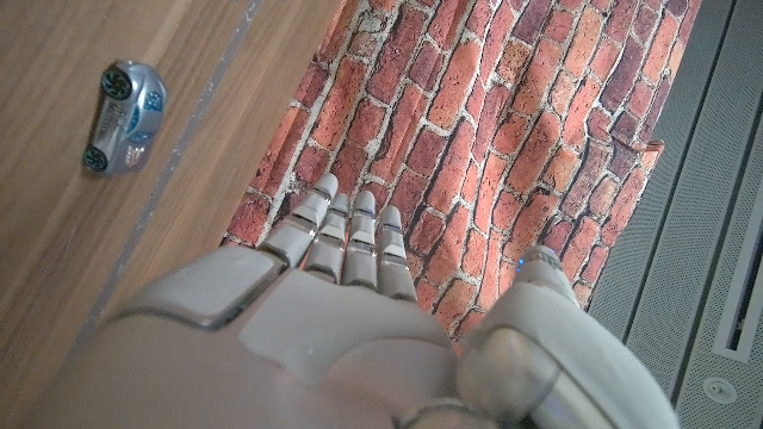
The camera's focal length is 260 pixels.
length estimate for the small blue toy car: 6.8 centimetres
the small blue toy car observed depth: 16.3 centimetres
